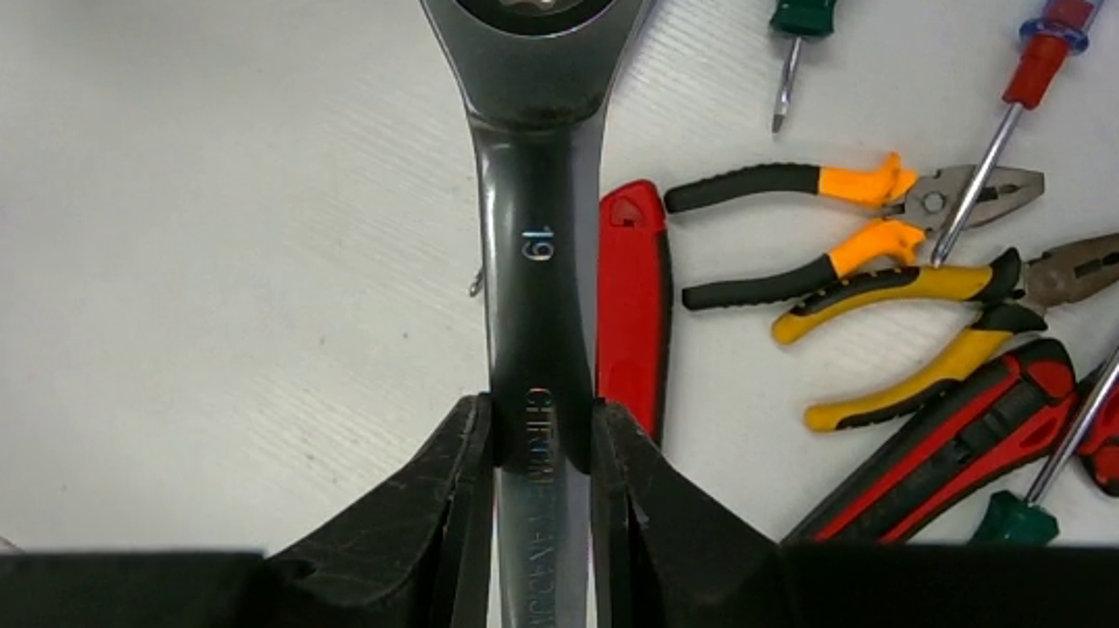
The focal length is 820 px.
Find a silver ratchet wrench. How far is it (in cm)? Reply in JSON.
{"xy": [533, 65], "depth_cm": 11.1}
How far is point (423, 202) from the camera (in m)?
0.36
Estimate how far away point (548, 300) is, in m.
0.13
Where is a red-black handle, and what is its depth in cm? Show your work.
Position in the image: (1003, 419)
Endpoints: (909, 420), (961, 495)
Size in the image = sqrt((961 - 909)^2 + (495 - 420)^2) = 91 px
Physical size: about 3.4 cm
Distance from the camera = focal length * physical size / size in the image = 820 * 3.4 / 91 = 30.6 cm
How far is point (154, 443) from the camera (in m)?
0.39
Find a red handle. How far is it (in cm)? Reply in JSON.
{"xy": [629, 342], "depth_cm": 32.6}
